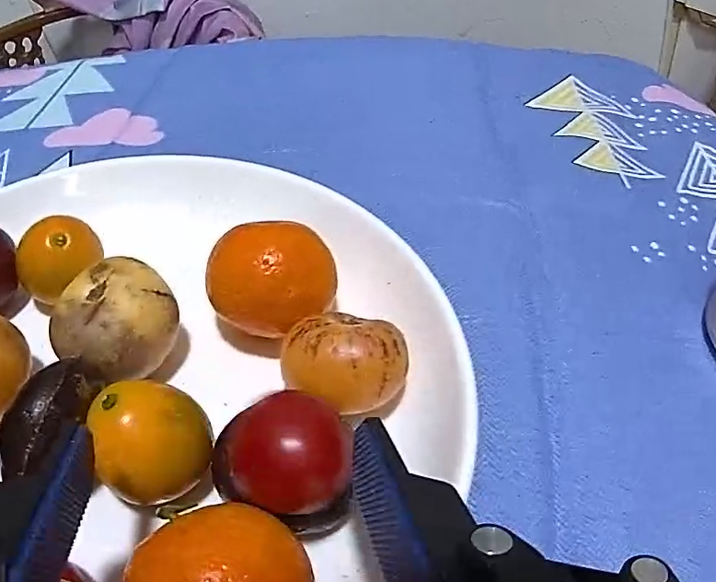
The estimated depth of the point at (476, 153) from the camera is 33.8 cm.
The point at (623, 183) lies at roughly 32.8 cm from the camera.
The point at (511, 89) is at a depth of 40.9 cm.
Relative to the camera, the point at (88, 22) sits at a depth of 108.4 cm.
